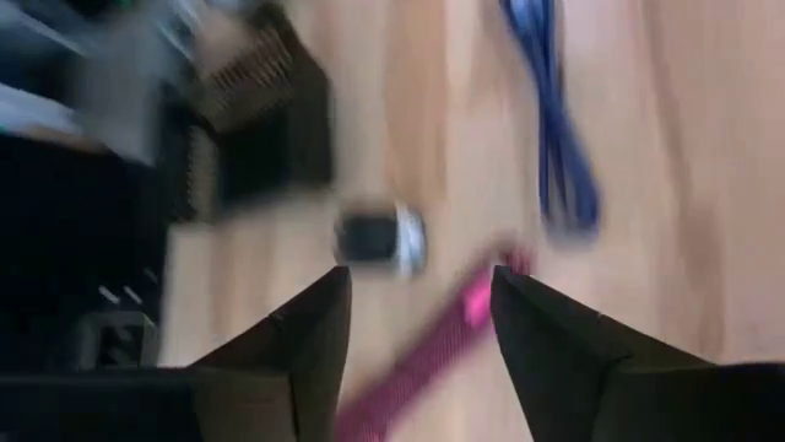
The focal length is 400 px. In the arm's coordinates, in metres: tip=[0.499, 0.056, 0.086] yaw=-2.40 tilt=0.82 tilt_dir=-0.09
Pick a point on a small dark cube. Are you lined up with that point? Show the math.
Small dark cube: pixel (375, 236)
Spot straight below the gripper: (530, 294)
Error right in the image ≈ -0.057 m
Error up in the image ≈ 0.027 m
Image right, in the arm's axes = (cos(yaw), sin(yaw)) = (cos(-2.40), sin(-2.40)) = (-0.737, -0.675)
Image up, in the arm's axes = (-sin(yaw), cos(yaw)) = (0.675, -0.737)
Move = error right × image right + error up × image up = -0.057 × (-0.737, -0.675) + 0.027 × (0.675, -0.737) = (0.060, 0.019) m
Target = tip + move = (0.499, 0.056) + (0.060, 0.019) = (0.559, 0.075) m
Distance to move = √(0.060² + 0.019²) = 0.063 m
Lined up (within 0.02 m)? 0.063 ≥ 0.02, so no
